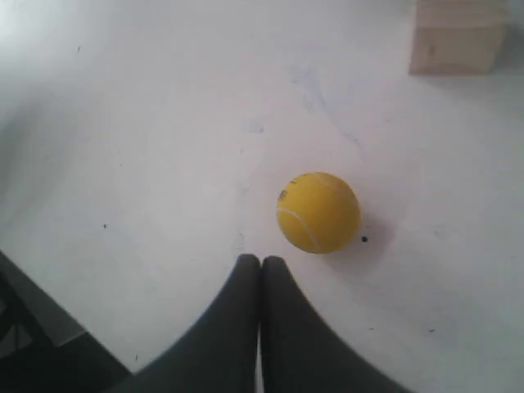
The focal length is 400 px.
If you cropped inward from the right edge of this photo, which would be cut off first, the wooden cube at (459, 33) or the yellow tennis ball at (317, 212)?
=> the wooden cube
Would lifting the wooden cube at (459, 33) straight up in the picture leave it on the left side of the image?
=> no
